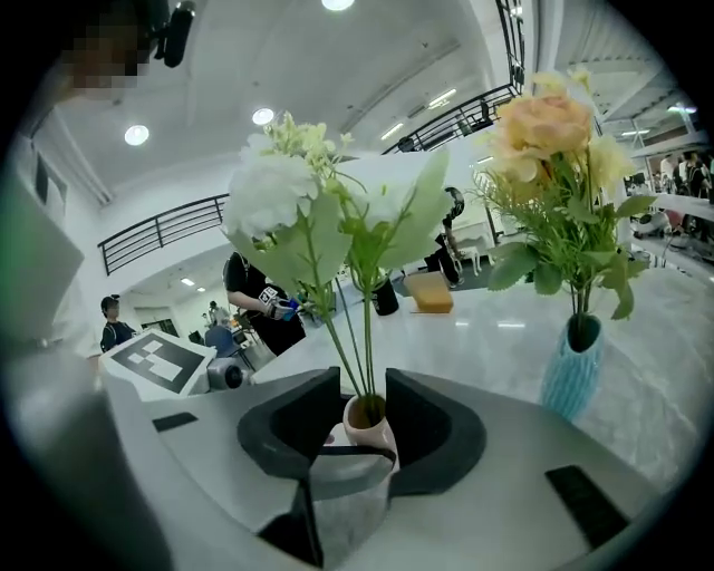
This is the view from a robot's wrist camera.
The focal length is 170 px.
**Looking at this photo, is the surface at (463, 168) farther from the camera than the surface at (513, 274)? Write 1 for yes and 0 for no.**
1

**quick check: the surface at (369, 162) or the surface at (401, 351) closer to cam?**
the surface at (401, 351)

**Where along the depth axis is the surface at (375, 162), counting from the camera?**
3.29 meters

